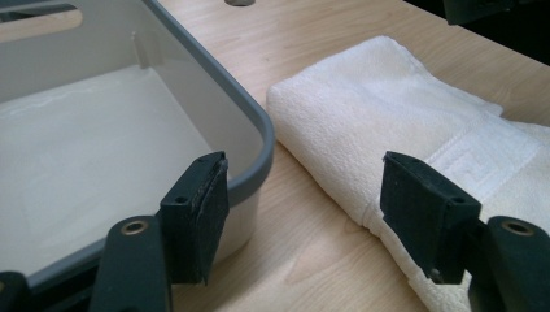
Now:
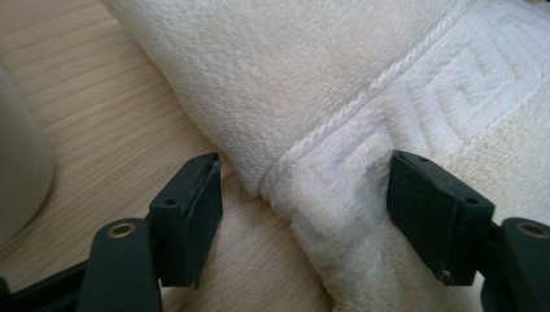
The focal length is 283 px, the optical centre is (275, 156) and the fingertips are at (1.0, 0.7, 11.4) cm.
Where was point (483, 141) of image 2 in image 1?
[487, 200]
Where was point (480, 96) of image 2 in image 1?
[480, 176]
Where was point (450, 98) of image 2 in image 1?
[462, 176]
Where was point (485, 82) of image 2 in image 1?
[482, 169]
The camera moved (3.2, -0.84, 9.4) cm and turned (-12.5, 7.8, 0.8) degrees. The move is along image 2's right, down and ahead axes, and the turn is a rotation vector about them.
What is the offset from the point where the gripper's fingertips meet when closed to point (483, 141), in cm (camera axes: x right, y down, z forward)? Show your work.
Same point in image 1: (487, 200)
Lens distortion: small
Corrected for the turn = (487, 200) rotated by (12.5, -7.8, -0.8) degrees = (431, 134)
Shift in x = 431 - 483 = -52 px
Pixels from centre = 431 - 275 = 156 px
Depth = (focal length · move right - pixels from centre · move ahead) / shift = (283 · 3.2 - 156 · 9.4) / (-52) = (905.6 - 1466.4) / (-52) = -560.8 / (-52) = 10.8 cm
Right of the camera = (x - centre x) · depth / focal length = (483 - 275) · 10.8 / 283 = 7.9 cm
Down from the camera = (y - centre y) · depth / focal length = (141 - 156) · 10.8 / 283 = -0.6 cm
Offset = (right, down, depth) - fingertips = (7.9, -0.6, 10.8) - (1.0, 0.7, 11.4) = (6.9, -1.3, -0.6) cm
Would the fingertips close on that exact spot? no
